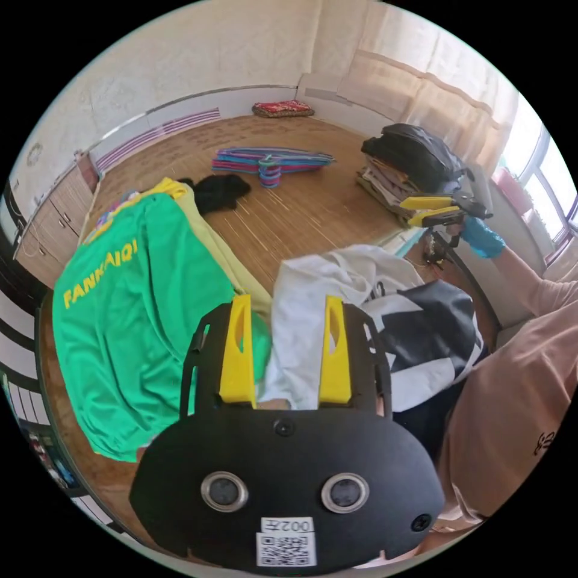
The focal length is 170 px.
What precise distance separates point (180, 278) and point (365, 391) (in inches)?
15.00

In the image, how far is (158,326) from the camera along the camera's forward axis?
28.0 centimetres

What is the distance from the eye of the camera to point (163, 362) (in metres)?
0.27

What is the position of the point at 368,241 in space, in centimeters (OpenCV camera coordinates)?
(26.7, -17.5, 53.2)

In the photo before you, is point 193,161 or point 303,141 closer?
point 193,161

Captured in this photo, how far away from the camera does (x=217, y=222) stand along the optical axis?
51.1 centimetres

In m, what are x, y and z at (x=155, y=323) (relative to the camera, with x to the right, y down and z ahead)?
(-0.276, 0.061, 0.279)

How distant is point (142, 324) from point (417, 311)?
2.018 feet

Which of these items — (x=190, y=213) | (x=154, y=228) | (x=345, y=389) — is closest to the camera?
(x=345, y=389)

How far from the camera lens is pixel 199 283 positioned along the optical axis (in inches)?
12.83

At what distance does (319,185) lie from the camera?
665 mm

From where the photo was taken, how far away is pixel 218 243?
440mm

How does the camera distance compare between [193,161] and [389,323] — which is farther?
[193,161]

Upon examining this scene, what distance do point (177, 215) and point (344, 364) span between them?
527 millimetres

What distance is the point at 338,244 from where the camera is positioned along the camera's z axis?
0.51 meters

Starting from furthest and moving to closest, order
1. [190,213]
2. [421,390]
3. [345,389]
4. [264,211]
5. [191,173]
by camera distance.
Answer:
1. [191,173]
2. [264,211]
3. [190,213]
4. [421,390]
5. [345,389]

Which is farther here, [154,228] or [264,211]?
[264,211]

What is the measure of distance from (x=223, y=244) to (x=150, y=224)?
0.23 m

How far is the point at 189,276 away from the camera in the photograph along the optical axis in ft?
1.08

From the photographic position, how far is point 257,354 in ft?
0.94

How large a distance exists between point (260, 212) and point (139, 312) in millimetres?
473

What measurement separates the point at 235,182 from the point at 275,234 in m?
0.27

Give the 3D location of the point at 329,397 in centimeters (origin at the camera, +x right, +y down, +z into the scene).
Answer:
(1.5, 4.2, 6.0)
